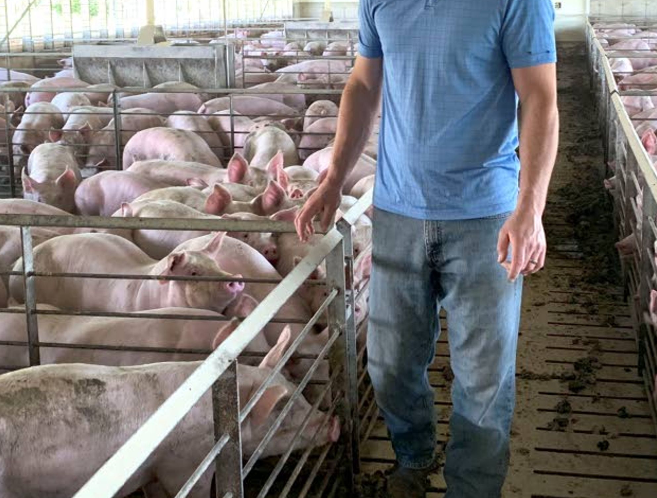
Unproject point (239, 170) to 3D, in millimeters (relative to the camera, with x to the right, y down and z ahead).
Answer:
(-539, -487, 5658)

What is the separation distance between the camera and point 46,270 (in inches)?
176

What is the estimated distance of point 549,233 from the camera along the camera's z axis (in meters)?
6.89

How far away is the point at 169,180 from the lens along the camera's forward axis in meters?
6.44

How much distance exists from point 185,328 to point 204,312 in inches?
4.8

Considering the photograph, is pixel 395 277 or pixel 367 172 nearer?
pixel 395 277

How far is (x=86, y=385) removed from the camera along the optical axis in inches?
115

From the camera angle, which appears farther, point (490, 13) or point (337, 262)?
point (337, 262)

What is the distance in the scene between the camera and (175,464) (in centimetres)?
290

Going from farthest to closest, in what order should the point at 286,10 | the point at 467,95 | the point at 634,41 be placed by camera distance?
the point at 286,10 > the point at 634,41 > the point at 467,95

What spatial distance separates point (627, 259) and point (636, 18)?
2129 centimetres

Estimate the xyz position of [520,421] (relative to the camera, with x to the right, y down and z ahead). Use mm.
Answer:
(809, 719, 3918)

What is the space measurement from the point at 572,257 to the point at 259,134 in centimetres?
284

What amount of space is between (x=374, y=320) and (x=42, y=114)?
6.71 metres

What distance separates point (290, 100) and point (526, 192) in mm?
8230

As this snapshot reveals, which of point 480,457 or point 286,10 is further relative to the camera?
point 286,10

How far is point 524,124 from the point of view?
2.45 metres

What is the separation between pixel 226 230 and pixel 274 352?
20.3 inches

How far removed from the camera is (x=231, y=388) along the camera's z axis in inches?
85.3

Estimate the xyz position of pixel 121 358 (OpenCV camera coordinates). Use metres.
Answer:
(-0.78, 0.41, 3.61)

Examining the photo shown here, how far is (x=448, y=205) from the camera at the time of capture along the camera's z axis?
8.65 feet

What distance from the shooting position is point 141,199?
542 centimetres

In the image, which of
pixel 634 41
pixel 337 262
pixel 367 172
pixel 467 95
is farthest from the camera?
pixel 634 41
